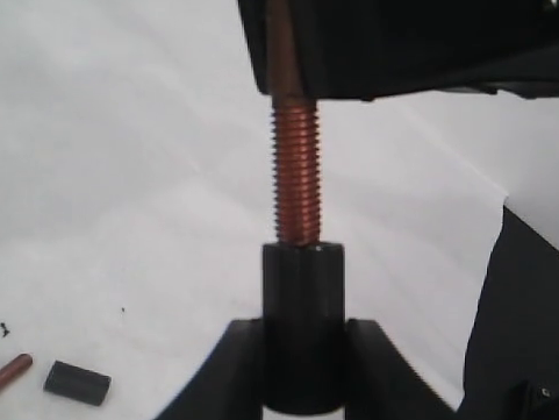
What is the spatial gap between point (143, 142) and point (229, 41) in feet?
0.737

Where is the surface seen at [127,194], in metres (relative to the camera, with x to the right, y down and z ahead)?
(-0.119, -0.012, 0.452)

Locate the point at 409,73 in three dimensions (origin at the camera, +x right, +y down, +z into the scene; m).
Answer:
(0.025, -0.026, 0.109)

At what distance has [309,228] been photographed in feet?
0.380

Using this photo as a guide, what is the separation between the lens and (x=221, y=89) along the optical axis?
600mm

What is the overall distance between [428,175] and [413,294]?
0.206m

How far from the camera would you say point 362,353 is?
0.321 ft

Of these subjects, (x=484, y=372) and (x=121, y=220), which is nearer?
(x=121, y=220)

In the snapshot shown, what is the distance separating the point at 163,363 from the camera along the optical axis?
1.244ft

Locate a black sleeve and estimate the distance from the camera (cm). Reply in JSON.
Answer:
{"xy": [305, 314], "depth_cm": 11.0}

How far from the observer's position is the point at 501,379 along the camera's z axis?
1.742 ft

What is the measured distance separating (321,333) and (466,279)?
53.0cm

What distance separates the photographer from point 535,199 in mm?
728

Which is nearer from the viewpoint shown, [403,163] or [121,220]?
[121,220]

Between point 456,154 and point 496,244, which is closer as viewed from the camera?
point 496,244

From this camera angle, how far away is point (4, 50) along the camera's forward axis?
1.588ft

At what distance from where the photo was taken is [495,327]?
0.575 m

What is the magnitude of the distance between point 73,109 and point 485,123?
1.621 ft

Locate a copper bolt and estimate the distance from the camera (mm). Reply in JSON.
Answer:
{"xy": [298, 175], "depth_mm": 114}
